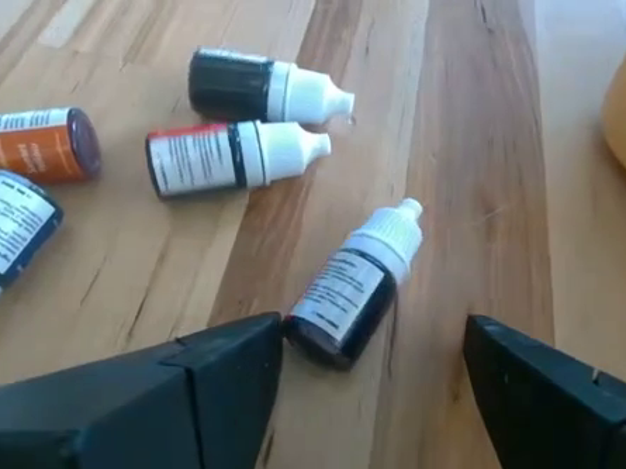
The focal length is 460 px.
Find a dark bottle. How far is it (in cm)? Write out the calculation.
Pixel: (332, 321)
Edge pixels: (332, 256), (392, 300)
Span in pixels = sqrt((392 - 332)^2 + (300 - 256)^2) = 74 px
True span: about 1.7 cm
Distance = focal length * true span / span in pixels = 460 * 1.7 / 74 = 10.6 cm
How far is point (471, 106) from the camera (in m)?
0.157
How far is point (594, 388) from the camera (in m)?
0.068
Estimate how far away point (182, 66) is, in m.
0.153
